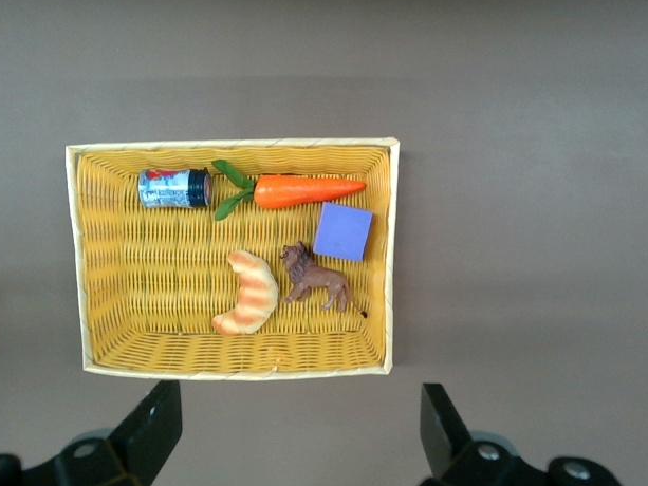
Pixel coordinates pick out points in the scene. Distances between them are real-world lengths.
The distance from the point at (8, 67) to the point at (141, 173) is 23.4 centimetres.
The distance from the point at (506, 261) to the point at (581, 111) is 22.2 centimetres.
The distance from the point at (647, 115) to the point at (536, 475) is 61.9 centimetres.
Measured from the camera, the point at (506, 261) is 55.8 centimetres away.
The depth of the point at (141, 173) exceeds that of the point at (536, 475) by 39.5 centimetres.
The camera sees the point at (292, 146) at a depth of 48.0 centimetres.
